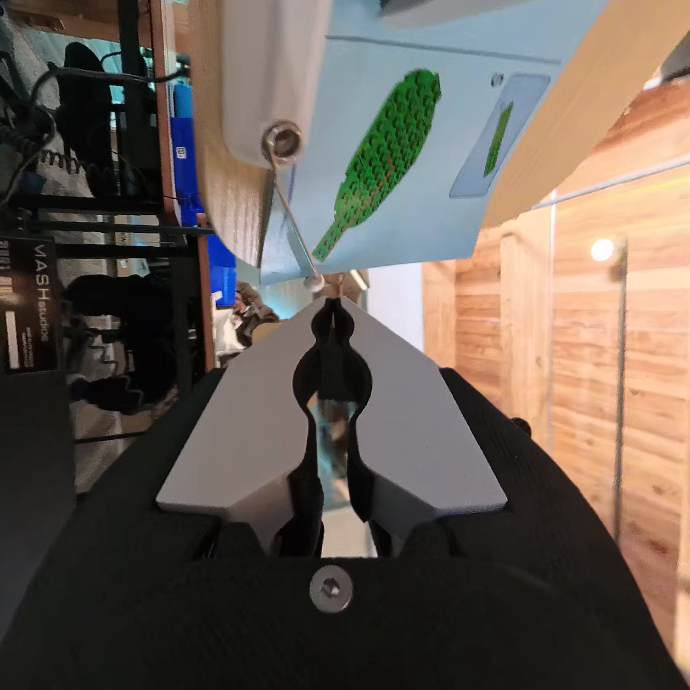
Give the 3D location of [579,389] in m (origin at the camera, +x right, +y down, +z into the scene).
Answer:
(1.765, 0.322, 2.852)

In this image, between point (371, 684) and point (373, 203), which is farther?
point (373, 203)

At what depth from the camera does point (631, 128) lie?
7.693ft

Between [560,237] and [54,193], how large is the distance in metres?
3.466

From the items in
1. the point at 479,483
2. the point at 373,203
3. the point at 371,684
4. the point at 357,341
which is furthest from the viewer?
the point at 373,203

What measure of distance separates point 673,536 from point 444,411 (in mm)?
3226

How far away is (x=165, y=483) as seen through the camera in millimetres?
68

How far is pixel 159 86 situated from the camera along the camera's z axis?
116.0 cm

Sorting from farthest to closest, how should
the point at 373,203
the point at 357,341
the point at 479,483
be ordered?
the point at 373,203 > the point at 357,341 > the point at 479,483

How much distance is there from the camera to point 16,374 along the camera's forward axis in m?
0.206

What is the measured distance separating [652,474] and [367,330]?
314.4cm

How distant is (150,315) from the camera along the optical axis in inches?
65.98

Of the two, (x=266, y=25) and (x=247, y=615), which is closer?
(x=247, y=615)

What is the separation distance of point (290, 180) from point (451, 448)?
0.099 meters

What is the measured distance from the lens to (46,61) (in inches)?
81.02

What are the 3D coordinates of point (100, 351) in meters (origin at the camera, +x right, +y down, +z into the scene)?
(-1.732, 0.031, 2.582)

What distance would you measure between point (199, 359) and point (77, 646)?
1.443 m

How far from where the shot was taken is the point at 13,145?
140.7cm

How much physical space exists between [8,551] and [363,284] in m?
1.450

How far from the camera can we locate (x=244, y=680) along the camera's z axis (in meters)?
0.043

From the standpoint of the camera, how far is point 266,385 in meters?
0.091

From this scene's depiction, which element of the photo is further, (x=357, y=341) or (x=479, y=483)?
(x=357, y=341)

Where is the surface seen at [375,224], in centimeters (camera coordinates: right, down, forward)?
(1.4, -5.5, 16.4)
